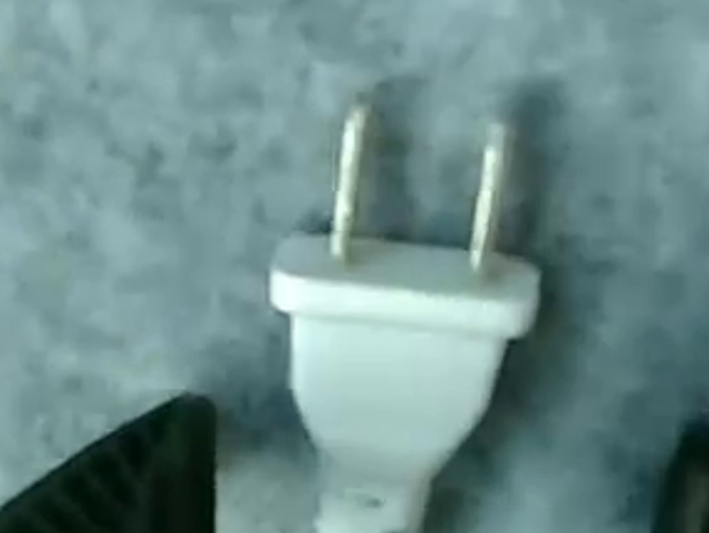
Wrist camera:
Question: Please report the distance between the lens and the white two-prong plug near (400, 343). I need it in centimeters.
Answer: ~11.6 cm

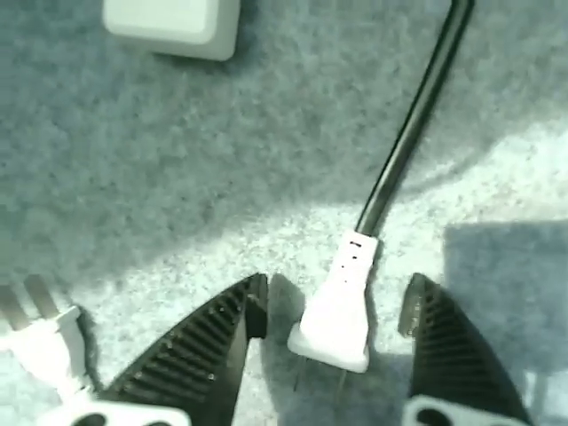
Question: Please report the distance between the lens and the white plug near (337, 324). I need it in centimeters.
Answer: ~12.2 cm

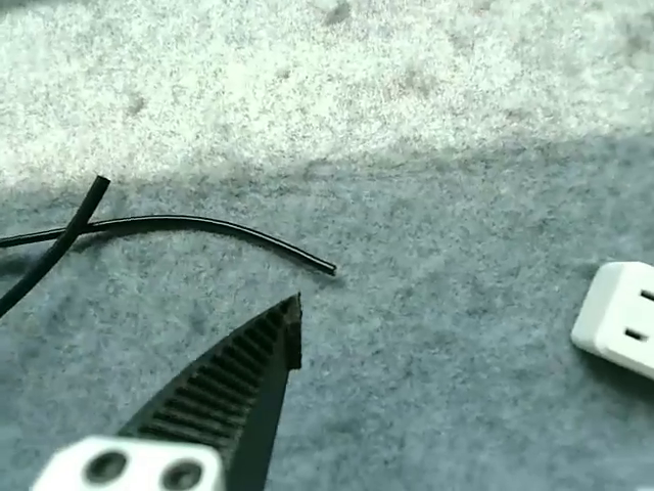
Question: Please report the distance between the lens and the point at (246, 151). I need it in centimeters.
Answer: ~17.2 cm

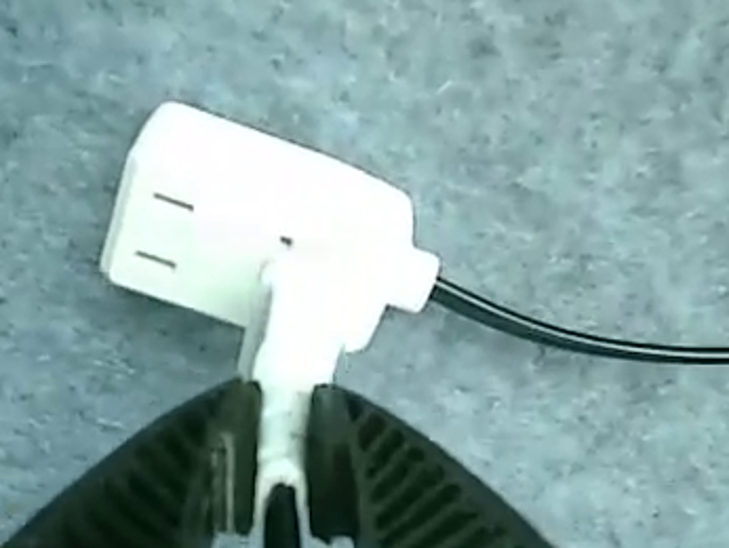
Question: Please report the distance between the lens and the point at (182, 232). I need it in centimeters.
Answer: ~16.1 cm

